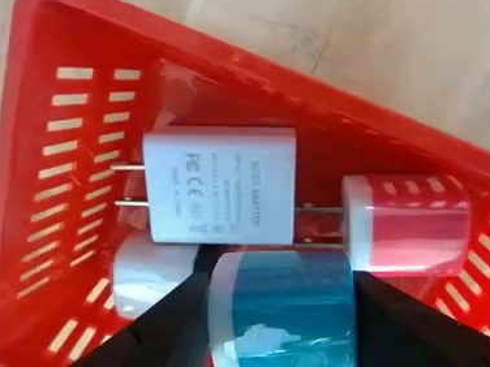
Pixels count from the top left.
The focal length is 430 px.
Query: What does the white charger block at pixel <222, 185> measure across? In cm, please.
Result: Around 4.8 centimeters, I'd say.
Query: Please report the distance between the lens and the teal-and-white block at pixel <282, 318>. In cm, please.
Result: Depth: 10.1 centimeters.
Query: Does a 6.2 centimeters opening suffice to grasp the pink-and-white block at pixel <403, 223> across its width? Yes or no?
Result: yes
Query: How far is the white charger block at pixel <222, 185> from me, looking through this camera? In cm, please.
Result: It's roughly 13.4 centimeters from the lens.
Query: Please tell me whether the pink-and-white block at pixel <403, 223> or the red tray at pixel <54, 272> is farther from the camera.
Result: The red tray is further.
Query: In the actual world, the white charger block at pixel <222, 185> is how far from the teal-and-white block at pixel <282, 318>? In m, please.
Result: Around 0.051 meters, point to point.
